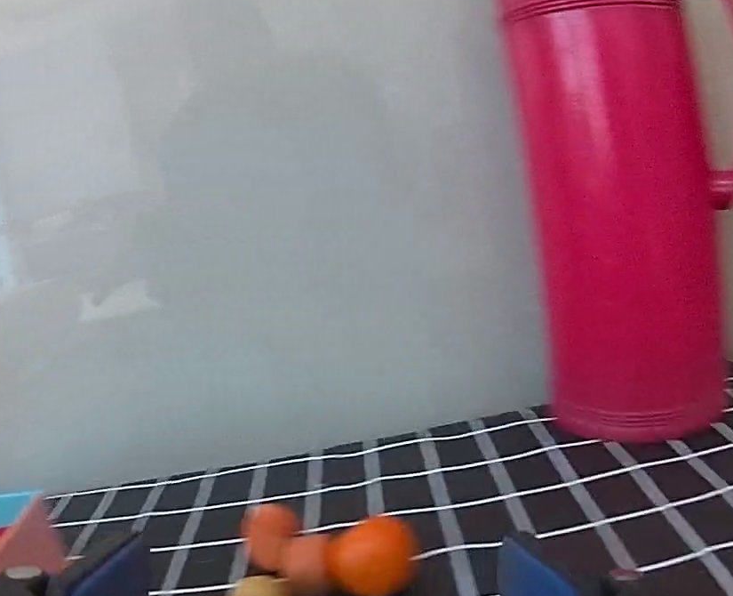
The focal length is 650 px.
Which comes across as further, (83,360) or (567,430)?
(83,360)

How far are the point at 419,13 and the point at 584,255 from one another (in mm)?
215

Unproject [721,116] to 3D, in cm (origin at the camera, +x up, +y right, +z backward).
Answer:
(15.9, 29.4, -48.1)

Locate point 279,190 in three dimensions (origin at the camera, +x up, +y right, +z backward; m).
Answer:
(0.079, -0.063, -0.478)

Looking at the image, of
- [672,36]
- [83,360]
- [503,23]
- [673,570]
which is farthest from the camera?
[83,360]

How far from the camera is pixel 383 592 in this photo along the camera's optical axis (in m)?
0.28

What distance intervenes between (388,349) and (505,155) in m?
0.17

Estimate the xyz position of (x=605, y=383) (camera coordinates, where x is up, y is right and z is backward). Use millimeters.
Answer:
(-52, 154, -403)

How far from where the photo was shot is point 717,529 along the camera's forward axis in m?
0.28

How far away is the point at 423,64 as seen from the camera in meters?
0.47

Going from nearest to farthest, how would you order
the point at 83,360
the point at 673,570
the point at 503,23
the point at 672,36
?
the point at 673,570, the point at 672,36, the point at 503,23, the point at 83,360

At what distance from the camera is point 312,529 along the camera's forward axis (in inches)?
14.26

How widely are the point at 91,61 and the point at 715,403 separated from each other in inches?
20.07

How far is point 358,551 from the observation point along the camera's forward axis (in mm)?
284

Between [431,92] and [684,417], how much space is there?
0.938 ft

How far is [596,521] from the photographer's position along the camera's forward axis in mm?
318

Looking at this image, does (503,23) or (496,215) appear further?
(496,215)

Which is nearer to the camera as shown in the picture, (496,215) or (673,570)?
(673,570)

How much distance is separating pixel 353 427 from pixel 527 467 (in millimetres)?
160

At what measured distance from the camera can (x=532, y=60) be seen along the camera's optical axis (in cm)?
38.8

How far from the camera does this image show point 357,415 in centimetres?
50.6

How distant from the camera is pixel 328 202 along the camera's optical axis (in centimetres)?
48.1

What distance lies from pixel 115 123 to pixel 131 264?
0.11 metres
